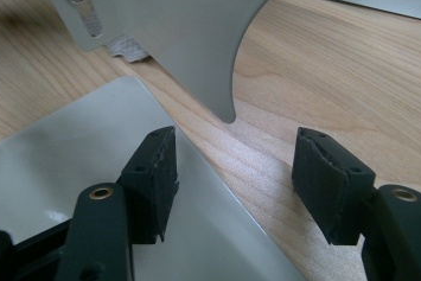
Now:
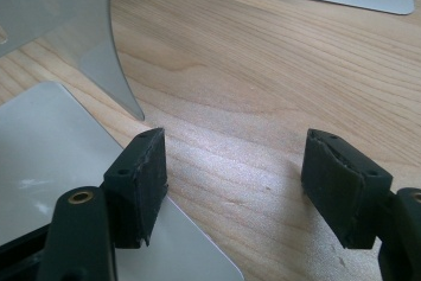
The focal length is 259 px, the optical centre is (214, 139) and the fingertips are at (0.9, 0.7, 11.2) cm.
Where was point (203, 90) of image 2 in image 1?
[277, 100]
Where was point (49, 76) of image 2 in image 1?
[128, 71]
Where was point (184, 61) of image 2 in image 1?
[259, 68]
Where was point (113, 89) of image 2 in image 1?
[192, 87]
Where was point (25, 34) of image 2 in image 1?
[117, 30]
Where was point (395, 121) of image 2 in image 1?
out of view
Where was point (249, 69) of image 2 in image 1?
[325, 83]
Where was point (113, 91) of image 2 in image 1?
[192, 89]
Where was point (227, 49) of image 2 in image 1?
[302, 60]
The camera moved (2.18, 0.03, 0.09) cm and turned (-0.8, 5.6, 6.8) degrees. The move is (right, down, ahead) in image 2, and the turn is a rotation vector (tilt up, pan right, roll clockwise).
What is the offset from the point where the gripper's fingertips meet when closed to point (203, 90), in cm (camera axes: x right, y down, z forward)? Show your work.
Match in image 1: (277, 100)
Lens distortion: small
With the camera's turn undone = (277, 100) rotated by (0.8, -5.6, -6.8) degrees = (246, 91)
Disparity in x = 246 − 203 = 43 px
Pixels from centre = 246 − 214 = 32 px
Depth = (focal length × move right − pixels from centre × move ahead) / disparity = (259 × 2.18 − 32 × 0.09) / 43 = (564.62 − 2.88) / 43 = 561.74 / 43 = 13.1 cm
Right of the camera = (x − centre x) × depth / focal length = (203 − 214) × 13.1 / 259 = -0.6 cm
Down from the camera = (y − centre y) × depth / focal length = (90 − 139) × 13.1 / 259 = -2.5 cm
From the fingertips = (right, down, depth) − fingertips = (-0.6, -2.5, 13.1) − (0.9, 0.7, 11.2) = (-1.5, -3.2, 1.9) cm
Between the fingers? no
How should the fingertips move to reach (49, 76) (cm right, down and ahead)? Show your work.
Match in image 1: (128, 71)
Lens distortion: small
With the camera's turn undone = (128, 71) rotated by (0.8, -5.6, -6.8) degrees = (90, 77)
Disparity in x = 90 − 49 = 41 px
Pixels from centre = 90 − 214 = -124 px
Depth = (focal length × move right − pixels from centre × move ahead) / disparity = (259 × 2.18 − (-124) × 0.09) / 41 = (564.62 − (-11.16)) / 41 = 575.78 / 41 = 14.0 cm
Right of the camera = (x − centre x) × depth / focal length = (49 − 214) × 14.0 / 259 = -8.9 cm
Down from the camera = (y − centre y) × depth / focal length = (76 − 139) × 14.0 / 259 = -3.4 cm
From the fingertips = (right, down, depth) − fingertips = (-8.9, -3.4, 14.0) − (0.9, 0.7, 11.2) = (-9.8, -4.1, 2.8) cm
Between the fingers? no
